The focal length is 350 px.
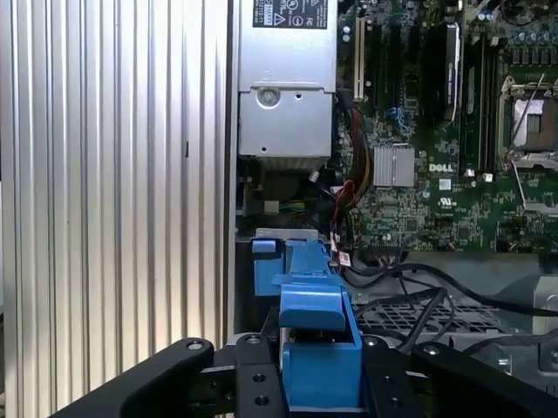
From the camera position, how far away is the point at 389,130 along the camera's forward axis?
37.6cm

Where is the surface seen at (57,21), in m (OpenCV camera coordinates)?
(-0.254, -0.221, 0.392)

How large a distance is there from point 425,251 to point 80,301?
1.306ft

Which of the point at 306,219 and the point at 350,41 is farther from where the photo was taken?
the point at 350,41

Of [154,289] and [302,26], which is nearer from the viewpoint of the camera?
[302,26]

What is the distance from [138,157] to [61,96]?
4.42 inches

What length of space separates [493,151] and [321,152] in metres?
0.25

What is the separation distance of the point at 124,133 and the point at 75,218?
112 millimetres

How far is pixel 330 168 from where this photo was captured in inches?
14.42

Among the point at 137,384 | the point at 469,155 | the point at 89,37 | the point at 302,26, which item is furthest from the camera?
the point at 89,37

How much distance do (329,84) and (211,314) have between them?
28.7 centimetres

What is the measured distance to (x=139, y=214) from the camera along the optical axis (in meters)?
0.40

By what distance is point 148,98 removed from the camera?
0.40 m

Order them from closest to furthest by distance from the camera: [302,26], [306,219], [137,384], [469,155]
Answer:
[137,384]
[302,26]
[306,219]
[469,155]

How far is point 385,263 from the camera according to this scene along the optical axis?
0.38 meters

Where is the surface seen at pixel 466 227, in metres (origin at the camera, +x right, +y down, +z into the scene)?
(0.210, 0.016, 0.384)

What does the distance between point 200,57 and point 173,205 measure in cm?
17.3

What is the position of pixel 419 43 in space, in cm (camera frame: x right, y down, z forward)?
(15.3, -18.5, 37.0)

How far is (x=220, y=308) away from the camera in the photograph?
0.40 m

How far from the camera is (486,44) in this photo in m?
0.36

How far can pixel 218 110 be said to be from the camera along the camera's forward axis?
0.40 metres

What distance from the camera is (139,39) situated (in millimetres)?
392

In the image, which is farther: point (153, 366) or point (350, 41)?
point (350, 41)
